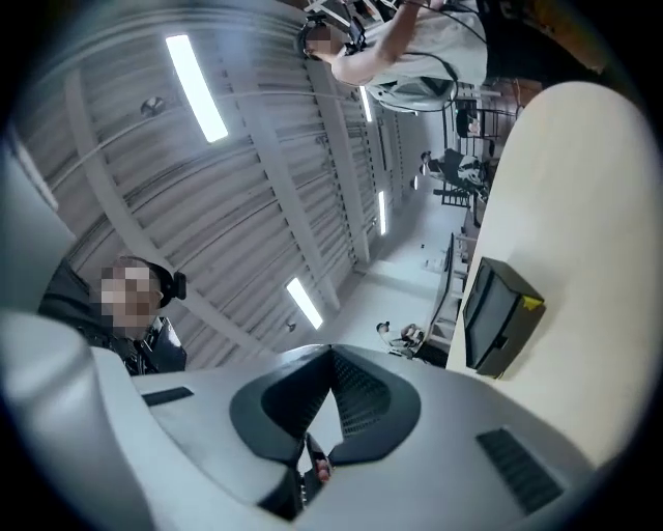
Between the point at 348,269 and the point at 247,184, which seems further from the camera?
the point at 348,269

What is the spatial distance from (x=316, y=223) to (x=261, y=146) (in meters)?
1.556

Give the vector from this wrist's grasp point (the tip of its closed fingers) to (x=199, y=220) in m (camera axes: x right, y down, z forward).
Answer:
(-1.385, -0.502, 1.244)

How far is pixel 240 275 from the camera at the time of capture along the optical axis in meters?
1.884

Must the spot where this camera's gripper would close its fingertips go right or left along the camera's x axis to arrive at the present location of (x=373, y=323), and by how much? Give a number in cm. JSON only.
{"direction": "right", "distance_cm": 95.3}

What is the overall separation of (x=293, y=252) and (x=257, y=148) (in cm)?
160.4

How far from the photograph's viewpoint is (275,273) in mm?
2324

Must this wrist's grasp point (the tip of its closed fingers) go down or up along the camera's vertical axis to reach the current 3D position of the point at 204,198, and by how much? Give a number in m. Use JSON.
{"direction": "up", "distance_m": 0.737}

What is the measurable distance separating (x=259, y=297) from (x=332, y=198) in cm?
225.8

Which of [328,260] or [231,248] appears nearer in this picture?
[231,248]

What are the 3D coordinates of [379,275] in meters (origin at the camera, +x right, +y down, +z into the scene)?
(1.280, 0.333, 3.930)

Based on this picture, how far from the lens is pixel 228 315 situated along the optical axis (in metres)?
1.816

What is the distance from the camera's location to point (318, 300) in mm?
3378

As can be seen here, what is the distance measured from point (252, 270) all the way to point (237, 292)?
36.3 cm

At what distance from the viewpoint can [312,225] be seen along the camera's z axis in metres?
2.747

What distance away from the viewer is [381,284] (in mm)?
3946

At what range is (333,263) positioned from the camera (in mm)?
3498

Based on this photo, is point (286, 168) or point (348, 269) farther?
point (348, 269)

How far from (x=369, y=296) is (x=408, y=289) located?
3.299 feet

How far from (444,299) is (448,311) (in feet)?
6.842

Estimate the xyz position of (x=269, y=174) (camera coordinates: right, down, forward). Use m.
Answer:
(-0.792, -1.153, 1.824)

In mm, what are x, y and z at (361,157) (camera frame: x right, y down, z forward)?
(786, -2685, 3508)

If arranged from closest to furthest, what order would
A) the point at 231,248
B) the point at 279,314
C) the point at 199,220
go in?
the point at 199,220 < the point at 231,248 < the point at 279,314

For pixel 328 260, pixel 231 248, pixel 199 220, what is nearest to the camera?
pixel 199 220

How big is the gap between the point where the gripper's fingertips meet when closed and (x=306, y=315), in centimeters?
224.0

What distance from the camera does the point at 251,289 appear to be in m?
2.042

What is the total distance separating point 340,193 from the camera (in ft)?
10.490
